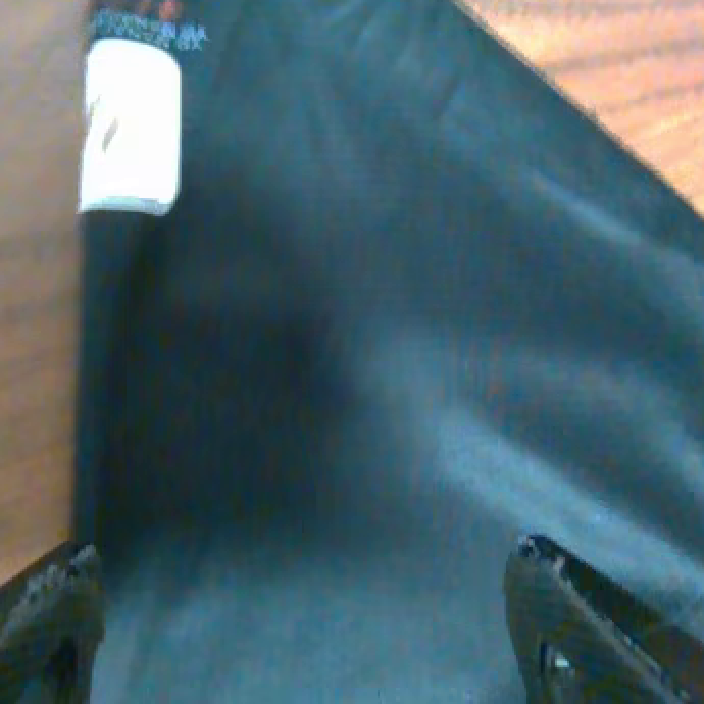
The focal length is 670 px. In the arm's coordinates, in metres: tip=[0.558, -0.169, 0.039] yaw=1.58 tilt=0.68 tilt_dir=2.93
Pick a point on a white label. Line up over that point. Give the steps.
White label: at (133, 129)
Where the gripper would land: (265, 543)
Offset right in the picture ≈ -0.032 m
Offset up in the picture ≈ 0.088 m
Picture right, in the arm's axes = (cos(yaw), sin(yaw)) = (cos(1.58), sin(1.58)) = (-0.009, 1.000)
Picture up, in the arm's axes = (-sin(yaw), cos(yaw)) = (-1.000, -0.009)
Move = offset right · picture right + offset up · picture up = -0.032 · (-0.009, 1.000) + 0.088 · (-1.000, -0.009) = (-0.088, -0.033) m
Goal = tip + move = (0.558, -0.169) + (-0.088, -0.033) = (0.470, -0.202) m
Distance to move = √((-0.088)² + (-0.033)²) = 0.094 m
Lined up before the move (within 0.02 m)? 0.094 ≥ 0.02, so no
